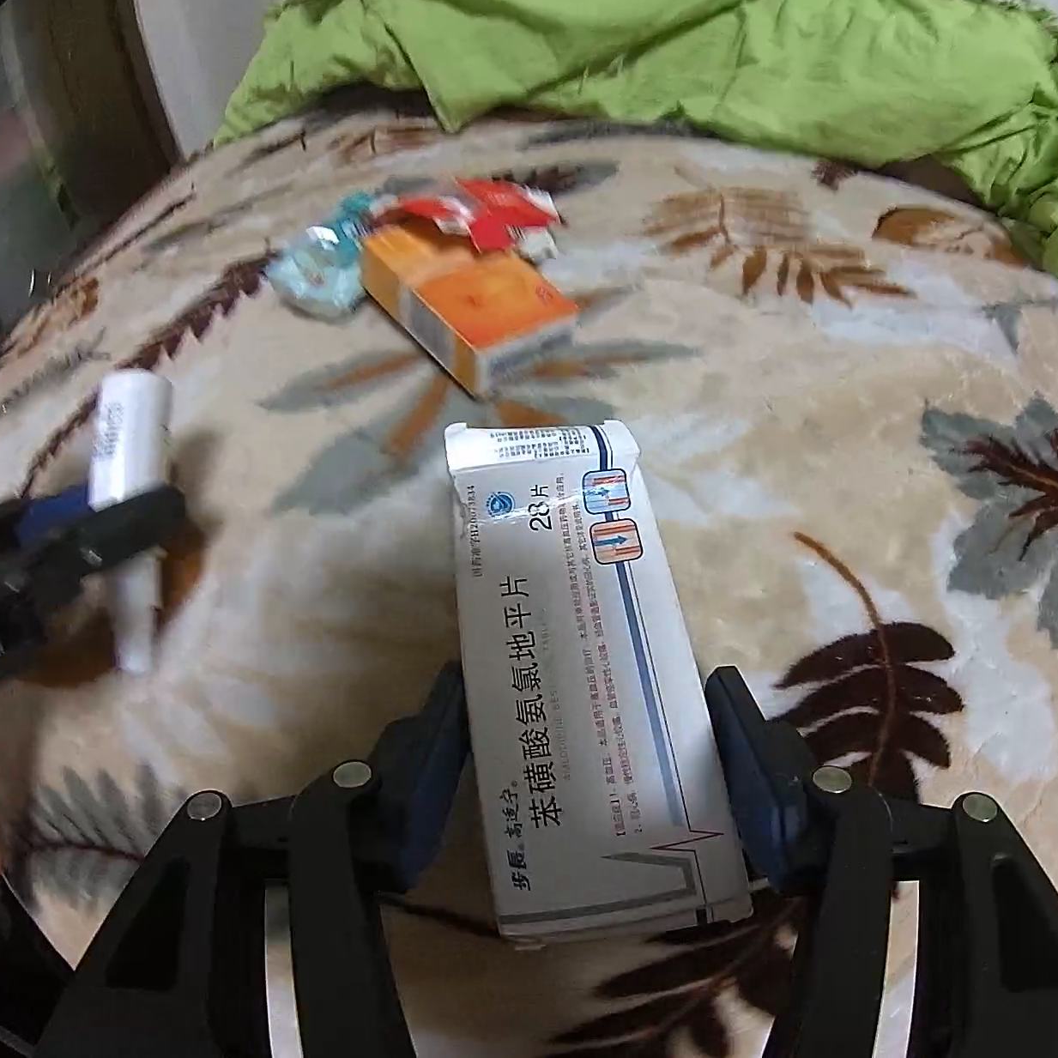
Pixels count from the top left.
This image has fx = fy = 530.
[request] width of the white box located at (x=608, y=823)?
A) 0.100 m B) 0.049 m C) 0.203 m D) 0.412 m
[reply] B
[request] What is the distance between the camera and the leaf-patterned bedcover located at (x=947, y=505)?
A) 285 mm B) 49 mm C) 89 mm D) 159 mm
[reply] D
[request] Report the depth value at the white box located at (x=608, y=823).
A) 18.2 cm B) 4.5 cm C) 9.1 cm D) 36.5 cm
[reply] C
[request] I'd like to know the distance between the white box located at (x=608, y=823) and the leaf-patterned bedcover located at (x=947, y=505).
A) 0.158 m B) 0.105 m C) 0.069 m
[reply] A
